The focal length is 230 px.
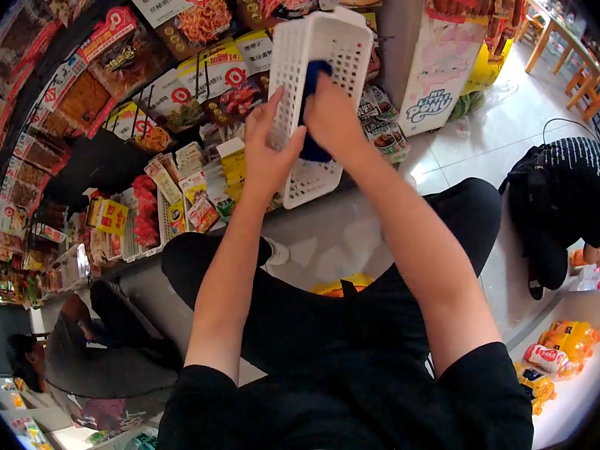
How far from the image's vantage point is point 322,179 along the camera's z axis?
1.359 ft

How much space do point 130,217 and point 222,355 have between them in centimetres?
86.6

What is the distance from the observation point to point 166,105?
551 mm

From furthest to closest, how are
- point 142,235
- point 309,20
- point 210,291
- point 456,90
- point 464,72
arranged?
point 142,235
point 456,90
point 464,72
point 210,291
point 309,20

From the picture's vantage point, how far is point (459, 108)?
2.351 ft

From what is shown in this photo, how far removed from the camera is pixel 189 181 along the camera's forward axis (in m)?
0.679

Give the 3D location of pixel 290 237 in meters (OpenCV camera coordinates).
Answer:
(-0.044, 0.058, 1.042)

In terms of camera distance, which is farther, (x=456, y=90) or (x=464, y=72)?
(x=456, y=90)

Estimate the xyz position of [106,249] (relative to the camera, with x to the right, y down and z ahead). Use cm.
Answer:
(-86.9, 11.8, 76.0)

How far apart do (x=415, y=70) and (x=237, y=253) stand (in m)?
0.602

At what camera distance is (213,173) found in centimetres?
64.2

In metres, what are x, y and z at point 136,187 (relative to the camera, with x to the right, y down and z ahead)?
(-0.647, -0.146, 0.738)

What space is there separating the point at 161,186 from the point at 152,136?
0.665ft

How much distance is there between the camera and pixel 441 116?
2.289 ft

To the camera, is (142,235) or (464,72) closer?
(464,72)

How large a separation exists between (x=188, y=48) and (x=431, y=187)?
922 mm

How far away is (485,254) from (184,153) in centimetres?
88.3

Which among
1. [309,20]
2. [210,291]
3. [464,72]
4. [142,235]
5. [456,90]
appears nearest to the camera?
[309,20]

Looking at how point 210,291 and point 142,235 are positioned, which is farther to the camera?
point 142,235

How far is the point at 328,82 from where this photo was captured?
27.8 cm

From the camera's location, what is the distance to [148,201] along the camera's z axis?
2.356ft

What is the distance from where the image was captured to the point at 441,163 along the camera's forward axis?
2.630 feet

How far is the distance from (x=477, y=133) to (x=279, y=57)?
1.064m
